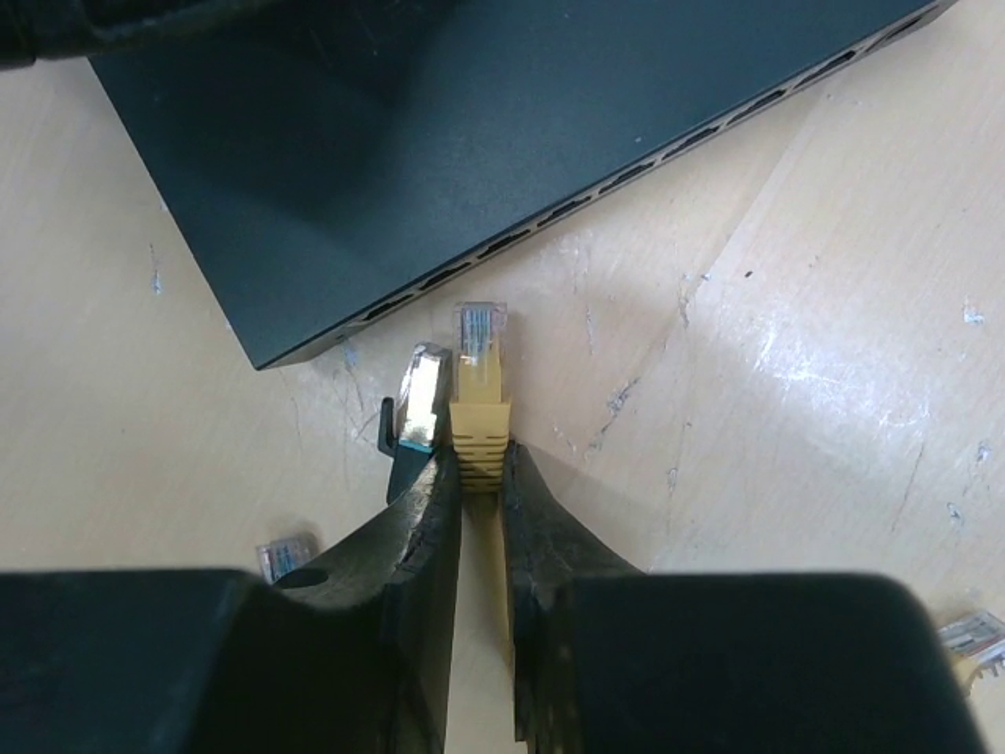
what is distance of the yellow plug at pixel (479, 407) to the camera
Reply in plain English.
Looking through the camera, the yellow plug at pixel (479, 407) is about 5.3 in away.

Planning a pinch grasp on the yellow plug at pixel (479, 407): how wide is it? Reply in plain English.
The yellow plug at pixel (479, 407) measures 0.5 in across.

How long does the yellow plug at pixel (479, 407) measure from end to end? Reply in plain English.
The object referred to as the yellow plug at pixel (479, 407) is roughly 1.7 in long.

